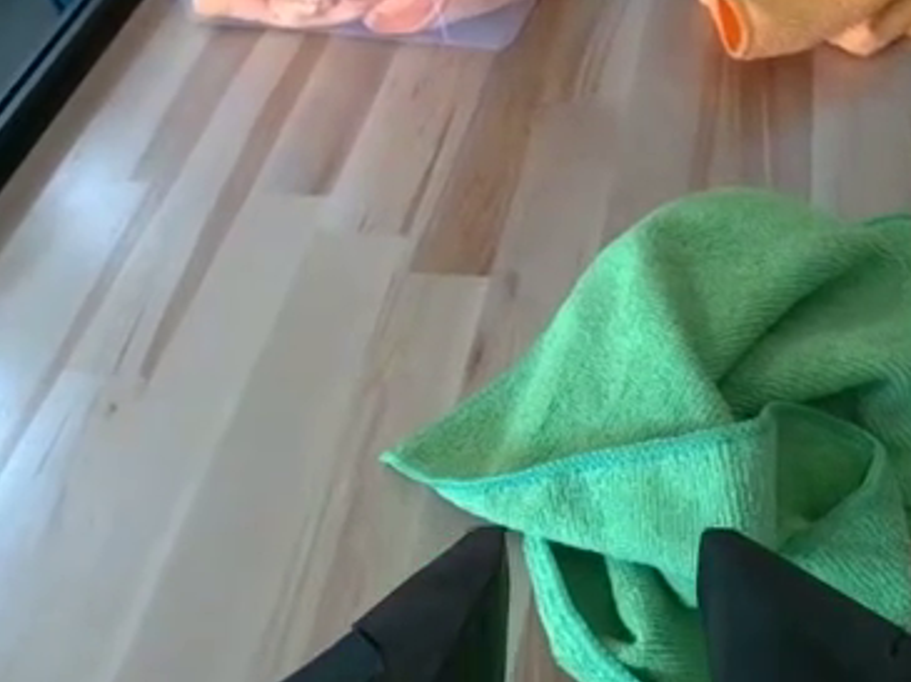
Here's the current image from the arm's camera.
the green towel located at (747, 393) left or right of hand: right
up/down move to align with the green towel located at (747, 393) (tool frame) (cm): down by 2
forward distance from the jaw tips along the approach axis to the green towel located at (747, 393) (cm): 15
